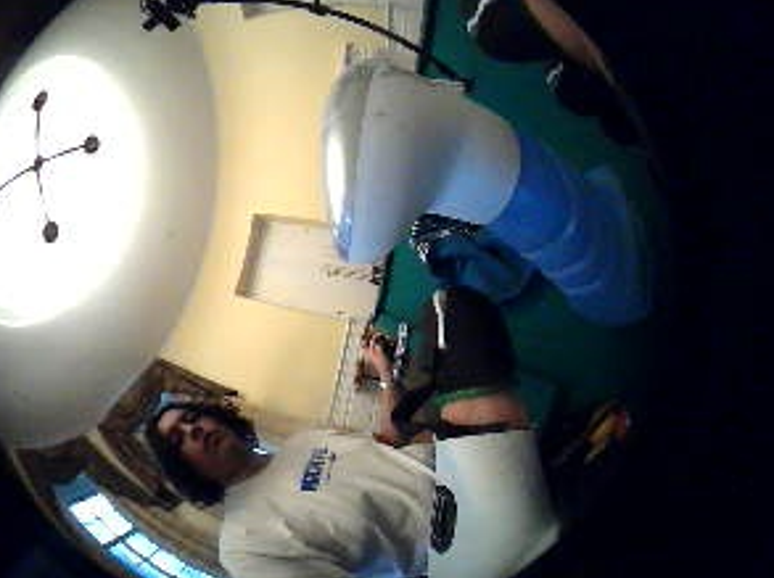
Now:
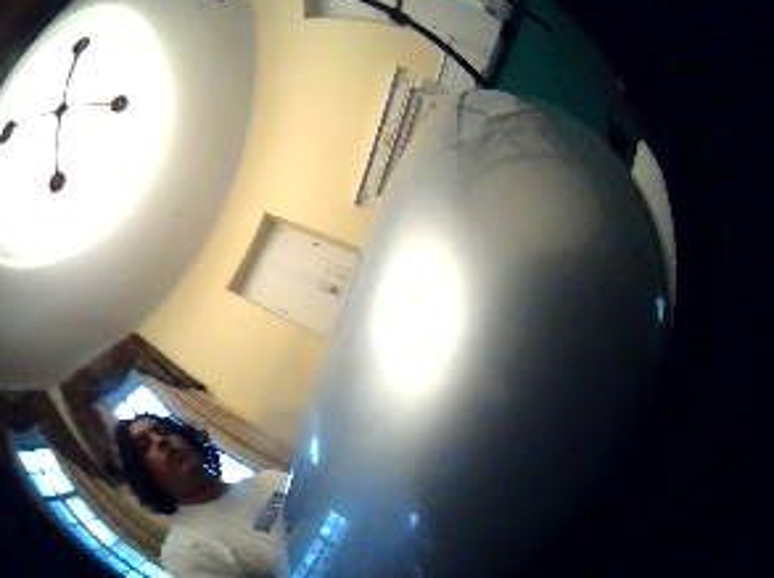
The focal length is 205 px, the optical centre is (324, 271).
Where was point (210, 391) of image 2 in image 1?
[240, 395]
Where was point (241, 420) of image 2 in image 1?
[276, 414]
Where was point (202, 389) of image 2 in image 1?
[233, 394]
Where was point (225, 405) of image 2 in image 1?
[258, 403]
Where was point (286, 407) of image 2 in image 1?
[316, 393]
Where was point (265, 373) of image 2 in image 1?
[289, 365]
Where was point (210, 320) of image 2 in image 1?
[225, 328]
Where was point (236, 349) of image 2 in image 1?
[256, 349]
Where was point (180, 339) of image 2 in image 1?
[202, 352]
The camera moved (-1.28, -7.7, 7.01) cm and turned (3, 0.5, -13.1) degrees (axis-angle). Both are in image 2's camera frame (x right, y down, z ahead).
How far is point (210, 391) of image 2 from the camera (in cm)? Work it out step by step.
In image 1: (240, 395)
Lens distortion: too large to triangulate
Depth by eye ≈ 204.6 cm
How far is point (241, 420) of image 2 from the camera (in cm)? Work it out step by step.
In image 1: (276, 414)
Lens distortion: too large to triangulate
Depth by eye ≈ 189.3 cm
